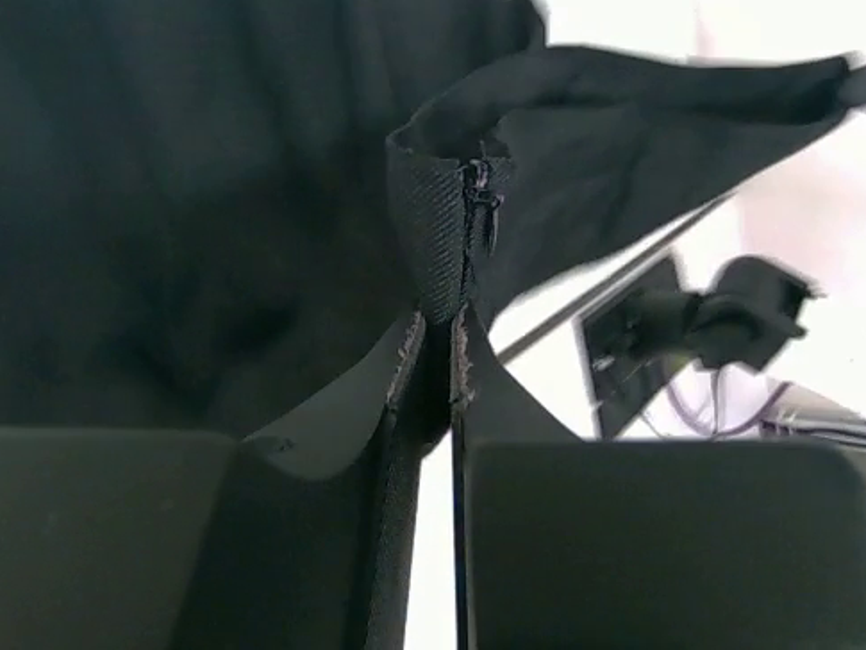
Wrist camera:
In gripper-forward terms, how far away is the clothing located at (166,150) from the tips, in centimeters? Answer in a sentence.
The clothing located at (166,150) lies ahead of the gripper tips, along the gripper axis, by 13.3 centimeters.
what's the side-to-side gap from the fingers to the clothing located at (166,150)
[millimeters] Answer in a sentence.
Measured left/right from the fingertips, the clothing located at (166,150) sits 124 millimeters to the left.
